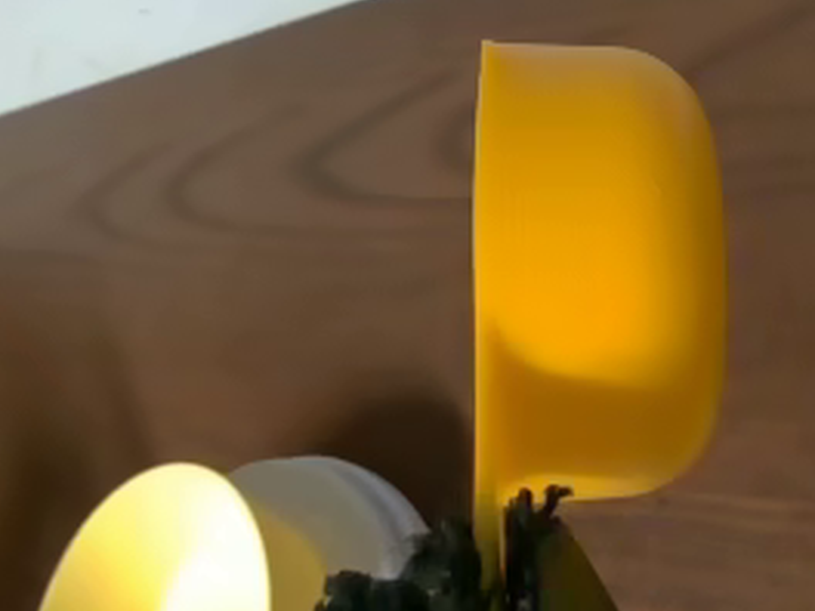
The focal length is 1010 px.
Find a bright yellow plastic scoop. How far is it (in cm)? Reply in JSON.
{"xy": [594, 149], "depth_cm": 10.4}
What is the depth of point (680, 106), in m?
0.109
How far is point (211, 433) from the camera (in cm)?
48.0
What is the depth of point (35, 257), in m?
0.655
